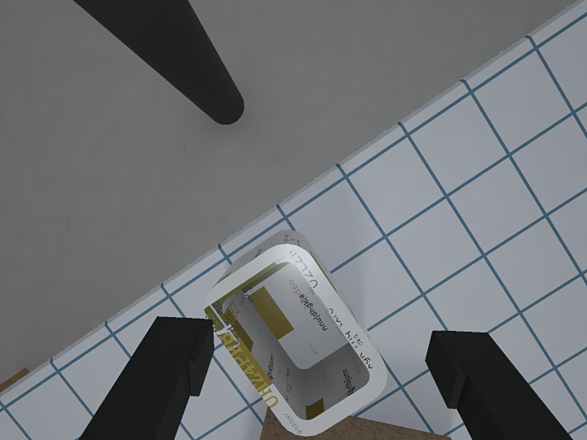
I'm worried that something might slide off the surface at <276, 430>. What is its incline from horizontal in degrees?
90

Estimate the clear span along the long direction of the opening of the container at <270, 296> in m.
0.062

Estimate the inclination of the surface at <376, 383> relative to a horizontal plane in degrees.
0

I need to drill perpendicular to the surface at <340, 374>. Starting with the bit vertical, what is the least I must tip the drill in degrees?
90

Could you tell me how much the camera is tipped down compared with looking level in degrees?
85

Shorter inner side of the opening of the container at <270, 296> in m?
0.035

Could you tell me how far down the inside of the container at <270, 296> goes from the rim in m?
0.038

